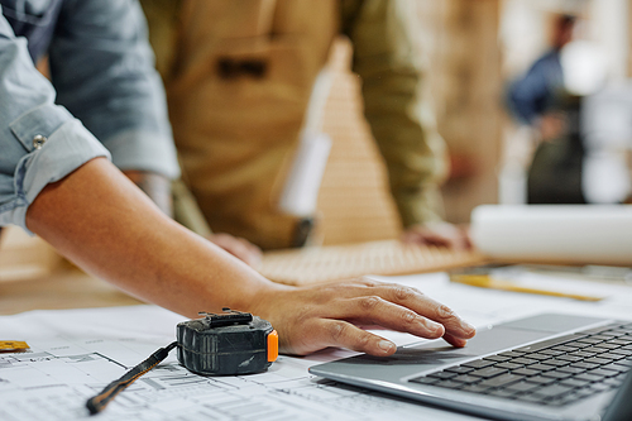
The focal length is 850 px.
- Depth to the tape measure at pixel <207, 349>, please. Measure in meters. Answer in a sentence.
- The tape measure at pixel <207, 349> is at a depth of 0.591 meters.
